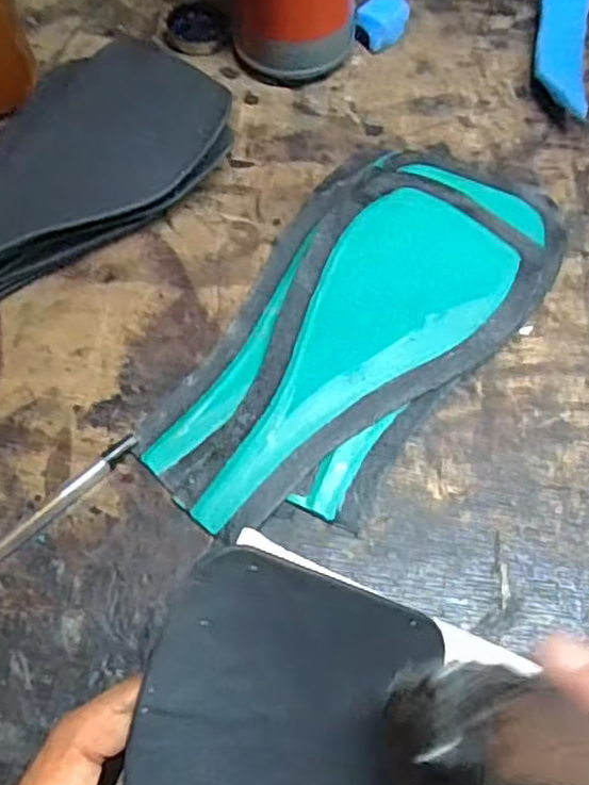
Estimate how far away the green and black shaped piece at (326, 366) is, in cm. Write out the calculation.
Edge pixels: (481, 173), (203, 529)
Physical span ~ 21.8 cm
Span in the image = sqrt((481 - 203)**2 + (529 - 173)**2) = 452 px
Focal length ~ 720 px
Depth = focal length * physical span / span in the image = 720 * 21.8 / 452 = 34.7 cm
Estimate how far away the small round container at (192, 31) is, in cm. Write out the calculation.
Edge pixels: (163, 33), (229, 33)
Physical span ~ 4.1 cm
Span in the image = 229 - 163 = 66 px
Depth = focal length * physical span / span in the image = 720 * 4.1 / 66 = 44.7 cm
